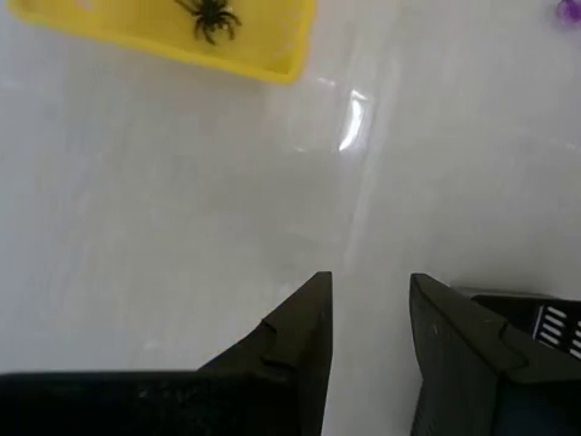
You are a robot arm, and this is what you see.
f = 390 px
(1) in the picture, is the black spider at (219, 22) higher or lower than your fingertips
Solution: Higher.
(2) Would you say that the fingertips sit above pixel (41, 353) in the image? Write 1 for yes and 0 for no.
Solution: 1.
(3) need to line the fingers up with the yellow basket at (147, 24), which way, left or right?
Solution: Left.
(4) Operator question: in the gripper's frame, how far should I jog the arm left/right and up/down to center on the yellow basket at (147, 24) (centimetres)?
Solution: 10.8 centimetres to the left / 8.2 centimetres up.
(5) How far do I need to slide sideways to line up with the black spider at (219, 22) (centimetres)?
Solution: 7.3 centimetres to the left.
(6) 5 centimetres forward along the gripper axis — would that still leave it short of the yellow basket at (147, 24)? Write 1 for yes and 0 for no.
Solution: 1
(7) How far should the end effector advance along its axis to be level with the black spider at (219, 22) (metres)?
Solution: 0.132 metres.
